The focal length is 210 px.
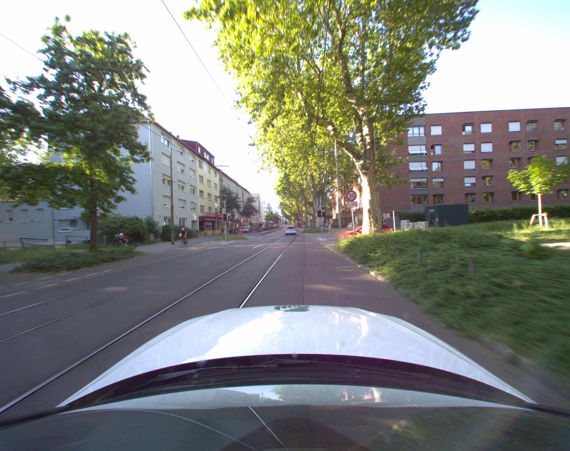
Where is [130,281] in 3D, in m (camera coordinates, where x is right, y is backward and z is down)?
(-4.82, -6.51, 1.74)

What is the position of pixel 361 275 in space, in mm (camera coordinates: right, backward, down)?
(2206, -6520, 1544)

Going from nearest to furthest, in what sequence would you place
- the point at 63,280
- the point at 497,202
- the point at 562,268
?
the point at 562,268 → the point at 63,280 → the point at 497,202

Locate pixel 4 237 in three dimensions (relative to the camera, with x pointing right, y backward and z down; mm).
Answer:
(-35083, -26290, 1629)

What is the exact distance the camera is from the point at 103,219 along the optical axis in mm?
12667

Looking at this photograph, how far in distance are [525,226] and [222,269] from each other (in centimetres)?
2007

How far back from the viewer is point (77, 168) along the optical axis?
10614 millimetres

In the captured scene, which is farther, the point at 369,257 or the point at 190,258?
the point at 190,258

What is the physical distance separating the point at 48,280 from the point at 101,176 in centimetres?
573

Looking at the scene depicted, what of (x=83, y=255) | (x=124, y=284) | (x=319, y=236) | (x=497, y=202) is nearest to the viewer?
(x=124, y=284)

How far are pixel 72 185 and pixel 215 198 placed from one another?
1522 inches

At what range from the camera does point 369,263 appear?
7.63 metres

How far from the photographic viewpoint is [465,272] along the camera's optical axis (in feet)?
12.6

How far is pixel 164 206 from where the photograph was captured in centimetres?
2877

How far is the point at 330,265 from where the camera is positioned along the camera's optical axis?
26.5 feet

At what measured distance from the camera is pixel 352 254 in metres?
9.54

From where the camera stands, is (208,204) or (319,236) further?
(208,204)

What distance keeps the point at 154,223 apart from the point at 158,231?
1500 mm

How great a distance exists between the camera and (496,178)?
38743 mm

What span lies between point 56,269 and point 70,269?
46 cm

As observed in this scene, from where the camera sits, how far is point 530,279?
3019 mm

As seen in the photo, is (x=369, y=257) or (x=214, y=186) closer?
(x=369, y=257)

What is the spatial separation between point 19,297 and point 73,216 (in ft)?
88.6
